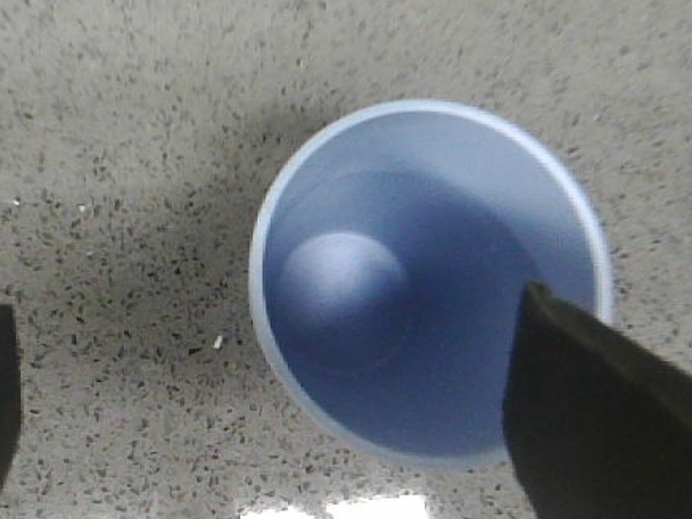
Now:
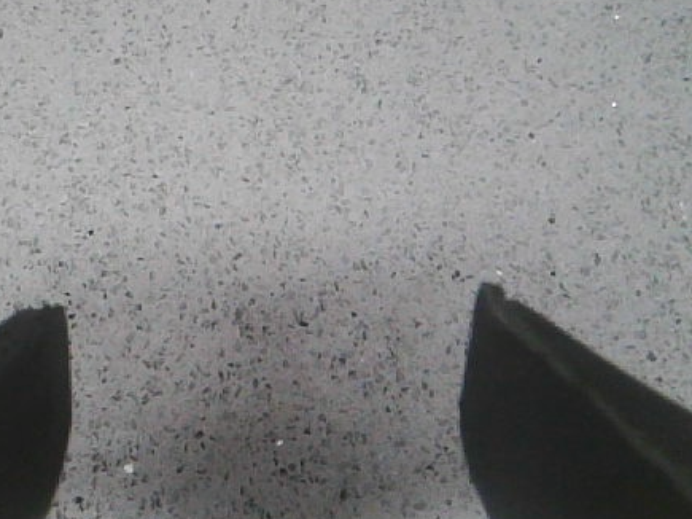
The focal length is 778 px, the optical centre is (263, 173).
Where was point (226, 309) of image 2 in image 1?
out of view
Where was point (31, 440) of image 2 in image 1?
on the gripper
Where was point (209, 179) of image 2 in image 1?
out of view
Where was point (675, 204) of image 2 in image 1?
out of view
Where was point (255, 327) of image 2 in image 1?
out of view
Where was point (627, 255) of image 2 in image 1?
out of view
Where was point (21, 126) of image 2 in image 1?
out of view
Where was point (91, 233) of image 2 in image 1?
out of view
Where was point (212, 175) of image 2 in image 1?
out of view
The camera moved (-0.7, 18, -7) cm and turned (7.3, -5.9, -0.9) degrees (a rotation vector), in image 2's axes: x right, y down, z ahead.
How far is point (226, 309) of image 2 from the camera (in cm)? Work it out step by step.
Same point in image 1: out of view, so can't triangulate
Estimated depth ~ 27.1 cm
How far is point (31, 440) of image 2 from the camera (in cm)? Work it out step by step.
Same point in image 1: it moves with the camera, so can't triangulate
Estimated depth ~ 9.8 cm
